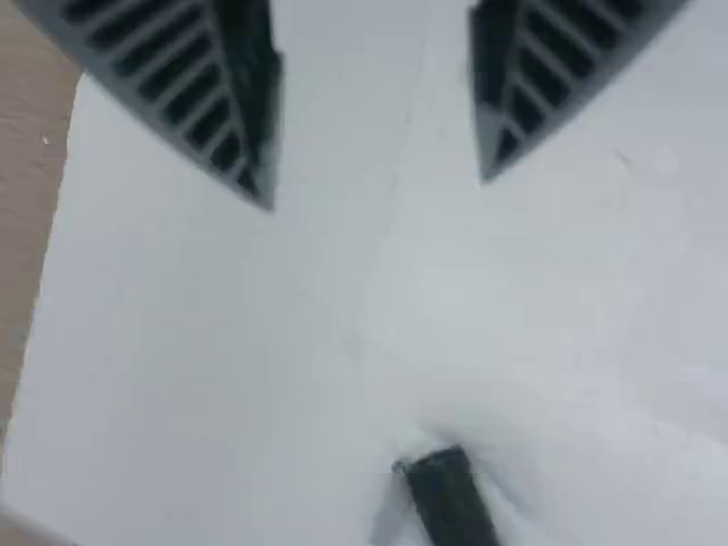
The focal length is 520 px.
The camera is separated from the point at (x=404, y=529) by 26.3 centimeters.
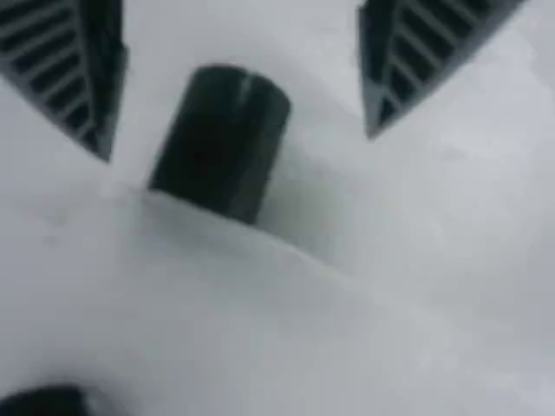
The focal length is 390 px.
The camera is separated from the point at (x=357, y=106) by 13.2 centimeters.
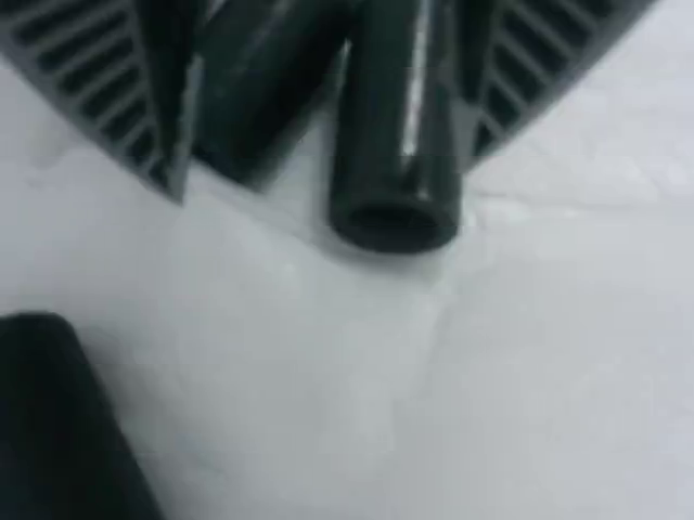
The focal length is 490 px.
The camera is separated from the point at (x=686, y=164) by 13.0 centimeters.
